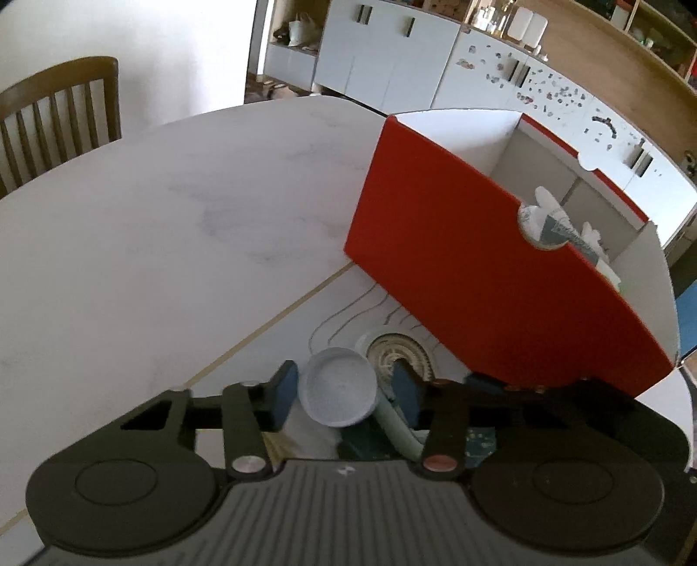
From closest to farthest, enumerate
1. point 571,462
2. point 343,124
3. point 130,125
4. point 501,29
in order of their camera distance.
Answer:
point 571,462 < point 343,124 < point 130,125 < point 501,29

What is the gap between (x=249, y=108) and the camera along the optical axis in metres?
0.375

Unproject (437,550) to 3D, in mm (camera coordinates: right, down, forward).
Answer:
(14, 39, 35)

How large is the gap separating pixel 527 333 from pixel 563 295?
34 millimetres

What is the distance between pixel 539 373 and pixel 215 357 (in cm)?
18.7

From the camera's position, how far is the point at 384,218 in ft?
0.652

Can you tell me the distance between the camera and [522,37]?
52.39 inches

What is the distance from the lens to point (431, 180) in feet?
0.532

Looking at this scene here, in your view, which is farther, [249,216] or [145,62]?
[145,62]

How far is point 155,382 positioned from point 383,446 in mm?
128

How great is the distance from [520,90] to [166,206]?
1.879m

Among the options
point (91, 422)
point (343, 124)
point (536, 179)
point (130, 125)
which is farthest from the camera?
point (130, 125)

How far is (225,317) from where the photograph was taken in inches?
7.35

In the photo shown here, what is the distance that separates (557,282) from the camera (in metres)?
0.136

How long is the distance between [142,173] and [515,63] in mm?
1890

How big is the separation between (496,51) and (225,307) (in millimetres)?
1955

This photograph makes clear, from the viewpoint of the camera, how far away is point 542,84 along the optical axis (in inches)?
49.33

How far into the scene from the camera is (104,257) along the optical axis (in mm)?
187

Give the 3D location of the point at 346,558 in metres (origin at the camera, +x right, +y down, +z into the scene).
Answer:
(0.000, 0.039, 0.035)

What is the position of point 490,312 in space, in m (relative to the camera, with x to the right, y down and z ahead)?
(0.083, 0.014, 0.173)

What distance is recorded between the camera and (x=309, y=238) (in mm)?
244

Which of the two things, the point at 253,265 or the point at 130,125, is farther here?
the point at 130,125

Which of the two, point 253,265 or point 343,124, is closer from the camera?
point 253,265
